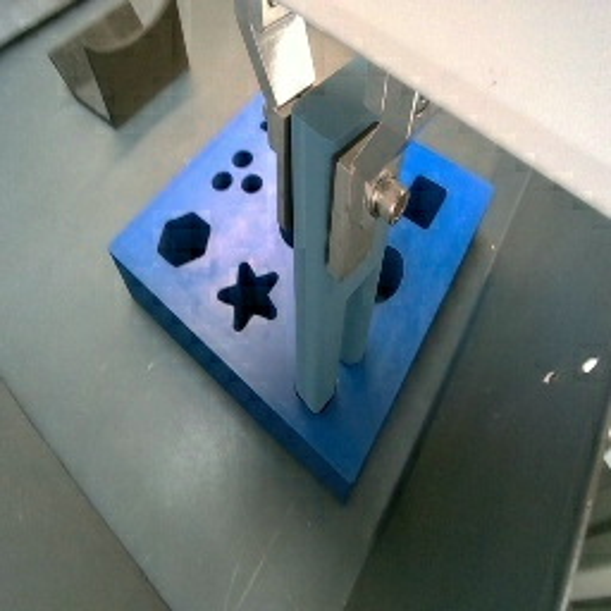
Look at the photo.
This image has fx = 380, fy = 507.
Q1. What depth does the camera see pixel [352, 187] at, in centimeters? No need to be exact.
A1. approx. 11 cm

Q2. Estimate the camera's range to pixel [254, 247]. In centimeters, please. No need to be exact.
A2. approx. 29 cm

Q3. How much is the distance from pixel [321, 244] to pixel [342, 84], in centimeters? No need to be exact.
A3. approx. 4 cm

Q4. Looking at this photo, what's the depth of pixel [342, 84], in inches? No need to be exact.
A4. approx. 5 in

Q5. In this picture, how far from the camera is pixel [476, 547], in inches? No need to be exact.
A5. approx. 6 in

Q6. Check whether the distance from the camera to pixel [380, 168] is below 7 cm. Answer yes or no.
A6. no

